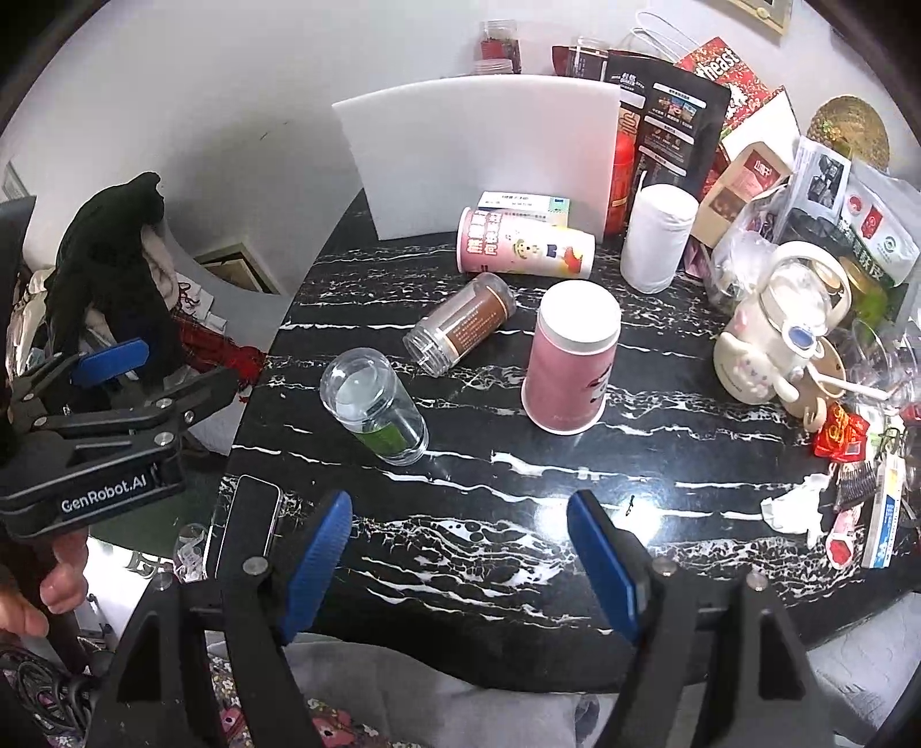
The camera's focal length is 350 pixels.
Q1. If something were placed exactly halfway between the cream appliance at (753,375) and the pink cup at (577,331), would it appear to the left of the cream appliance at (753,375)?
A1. yes

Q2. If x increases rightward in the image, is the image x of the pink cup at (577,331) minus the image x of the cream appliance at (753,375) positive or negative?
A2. negative

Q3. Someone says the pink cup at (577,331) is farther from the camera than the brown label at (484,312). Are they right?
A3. no

